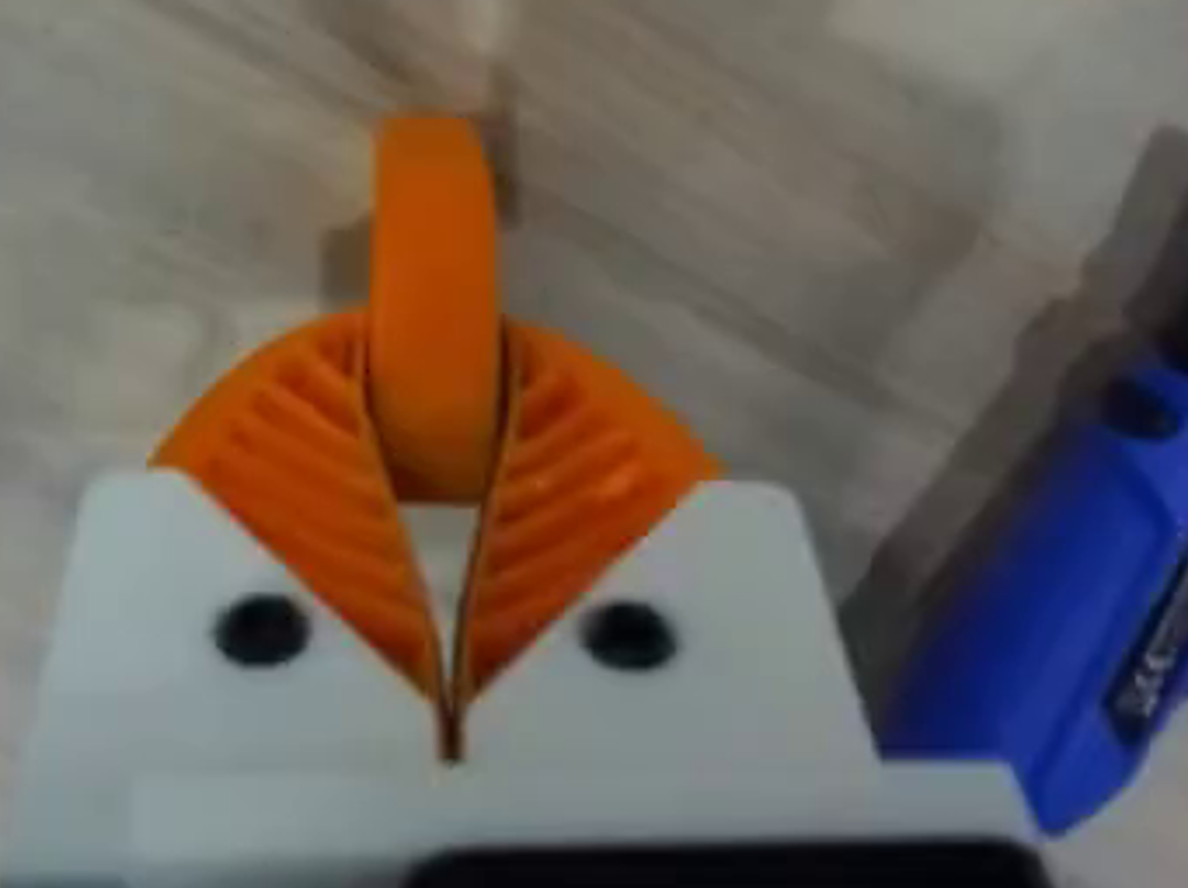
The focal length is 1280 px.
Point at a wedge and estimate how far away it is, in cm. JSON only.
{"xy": [437, 301], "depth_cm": 18.6}
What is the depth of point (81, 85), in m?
0.253
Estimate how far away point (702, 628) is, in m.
0.140
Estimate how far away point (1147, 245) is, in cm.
25.9
